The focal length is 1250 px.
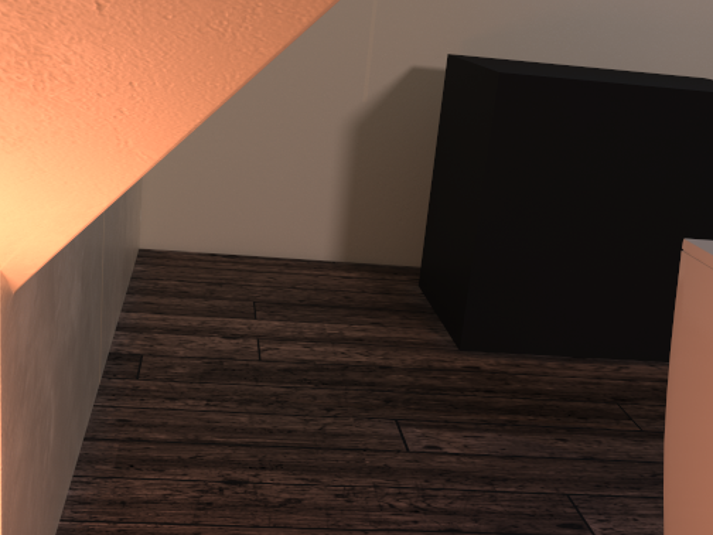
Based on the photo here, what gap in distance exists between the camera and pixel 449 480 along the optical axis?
101 inches

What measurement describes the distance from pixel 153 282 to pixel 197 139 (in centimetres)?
64

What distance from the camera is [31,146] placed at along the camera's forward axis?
42.7 inches

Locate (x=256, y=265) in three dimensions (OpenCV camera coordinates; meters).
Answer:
(-0.35, 0.00, 4.40)

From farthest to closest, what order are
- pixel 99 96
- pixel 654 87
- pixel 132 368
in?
pixel 654 87, pixel 132 368, pixel 99 96

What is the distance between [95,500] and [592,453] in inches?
44.4

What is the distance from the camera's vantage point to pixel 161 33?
88cm

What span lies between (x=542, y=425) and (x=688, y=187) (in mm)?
922

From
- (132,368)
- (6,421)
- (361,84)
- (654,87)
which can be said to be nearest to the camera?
(6,421)

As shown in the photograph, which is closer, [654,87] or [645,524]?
[645,524]

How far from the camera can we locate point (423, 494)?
247 centimetres

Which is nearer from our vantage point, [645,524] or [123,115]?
[123,115]

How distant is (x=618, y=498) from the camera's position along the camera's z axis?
254 cm

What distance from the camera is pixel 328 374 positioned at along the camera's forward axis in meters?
3.22

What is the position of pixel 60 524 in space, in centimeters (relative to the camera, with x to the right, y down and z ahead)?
(-52, 45, 220)

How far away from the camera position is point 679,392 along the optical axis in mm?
1734

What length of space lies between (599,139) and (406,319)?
0.83m

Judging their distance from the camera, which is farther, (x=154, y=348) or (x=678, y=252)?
(x=678, y=252)

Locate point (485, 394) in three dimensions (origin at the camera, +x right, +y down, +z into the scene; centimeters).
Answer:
(33, 32, 317)

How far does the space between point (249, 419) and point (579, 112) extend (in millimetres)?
1267

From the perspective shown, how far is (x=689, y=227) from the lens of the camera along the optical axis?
3.51m

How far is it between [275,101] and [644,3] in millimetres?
1330

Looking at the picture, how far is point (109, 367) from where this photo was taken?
3.12 meters
